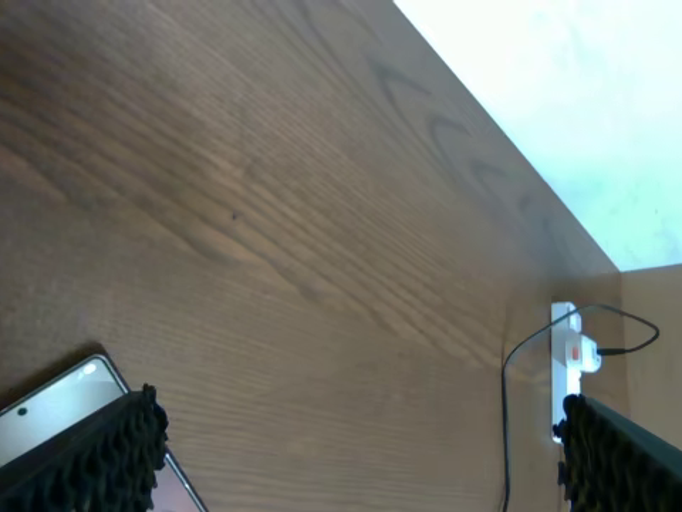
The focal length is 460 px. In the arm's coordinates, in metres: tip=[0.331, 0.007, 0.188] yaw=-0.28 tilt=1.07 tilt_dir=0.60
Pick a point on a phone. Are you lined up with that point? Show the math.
Phone: at (90, 386)
Spot straight below the gripper: (57, 399)
Error right in the picture ≈ 0.013 m
Error up in the picture ≈ 0.007 m
Picture right, in the arm's axes = (cos(yaw), sin(yaw)) = (cos(-0.28), sin(-0.28)) = (0.961, -0.276)
Picture up, in the arm's axes = (-sin(yaw), cos(yaw)) = (0.276, 0.961)
Move = error right * picture right + error up * picture up = 0.013 * (0.961, -0.276) + 0.007 * (0.276, 0.961) = (0.014, 0.003) m
New position = tip + move = (0.331, 0.007) + (0.014, 0.003) = (0.345, 0.010) m
Distance to move = sqrt(0.014^2 + 0.003^2) = 0.014 m
Lined up (within 0.02 m)? 0.014 < 0.02, so yes
